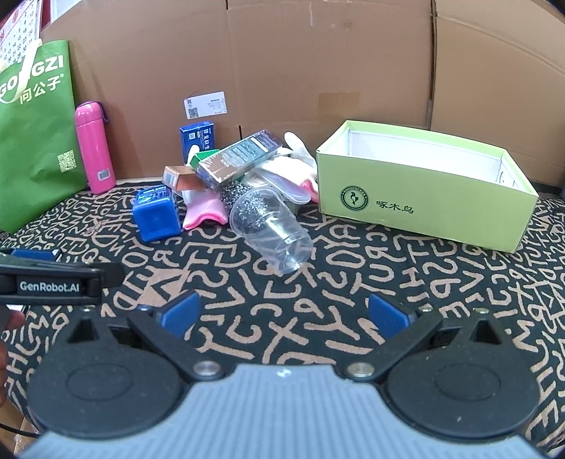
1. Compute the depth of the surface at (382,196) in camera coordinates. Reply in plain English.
Relative to the camera, the surface at (382,196) sits at a depth of 29.6 centimetres.
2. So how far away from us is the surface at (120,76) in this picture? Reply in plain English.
Seen from the camera, the surface at (120,76) lies at a depth of 38.5 centimetres.
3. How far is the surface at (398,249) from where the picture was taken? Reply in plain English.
Seen from the camera, the surface at (398,249) lies at a depth of 28.0 centimetres.
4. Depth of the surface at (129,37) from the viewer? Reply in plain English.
The scene depth at the surface at (129,37) is 33.9 centimetres.
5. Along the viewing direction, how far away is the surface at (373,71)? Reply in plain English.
The range from the camera to the surface at (373,71) is 36.2 centimetres.
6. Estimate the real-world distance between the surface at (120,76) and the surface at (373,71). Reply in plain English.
distance from the surface at (120,76) to the surface at (373,71) is roughly 47.0 centimetres
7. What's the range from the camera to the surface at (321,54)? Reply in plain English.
In this image, the depth of the surface at (321,54) is roughly 35.7 centimetres.
